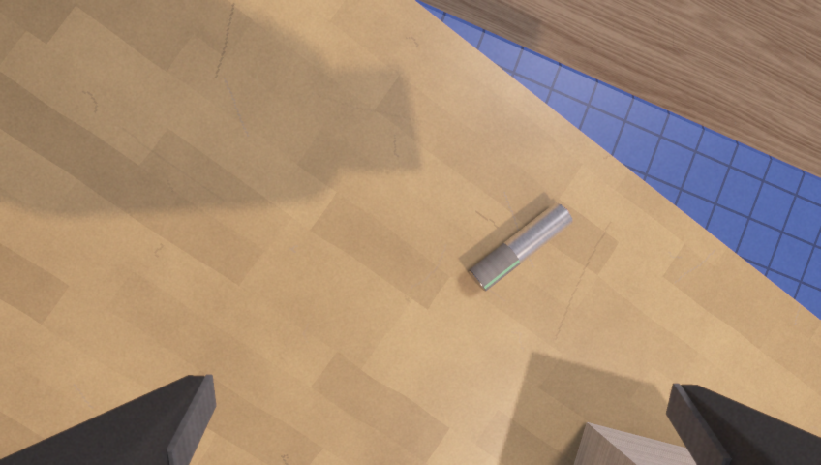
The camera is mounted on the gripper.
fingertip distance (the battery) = 10.0 cm.
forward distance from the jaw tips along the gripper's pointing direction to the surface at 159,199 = 9.2 cm.
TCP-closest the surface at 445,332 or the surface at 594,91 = The surface at 445,332.
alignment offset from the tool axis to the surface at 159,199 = 9.9 cm left / 1.7 cm up.
